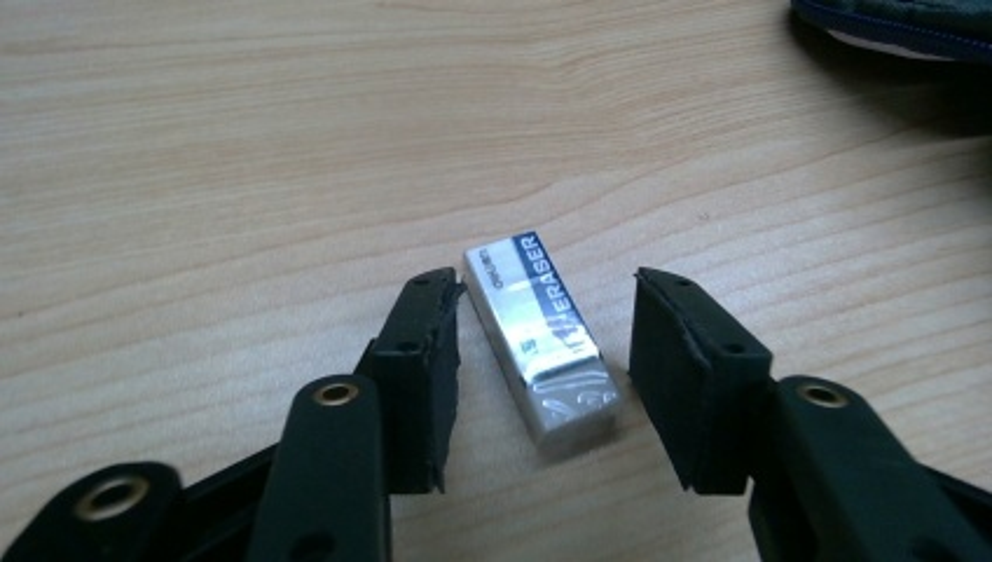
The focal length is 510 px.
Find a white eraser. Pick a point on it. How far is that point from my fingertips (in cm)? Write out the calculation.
Where the fingertips would meet: pixel (539, 315), depth ≈ 11.4 cm
White eraser: pixel (539, 340), depth ≈ 10.2 cm
Forward = object depth − fingertip depth = 10.2 − 11.4 = -1.2 cm
Right of the fingertips ≈ -0.1 cm
Down from the fingertips ≈ 0.4 cm
Distance = √(forward² + right² + down²) = √((-1.2)² + (-0.1)² + 0.4²) = 1.3 cm
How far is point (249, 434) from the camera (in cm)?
10.1
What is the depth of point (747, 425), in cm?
7.1
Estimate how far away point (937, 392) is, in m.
0.112
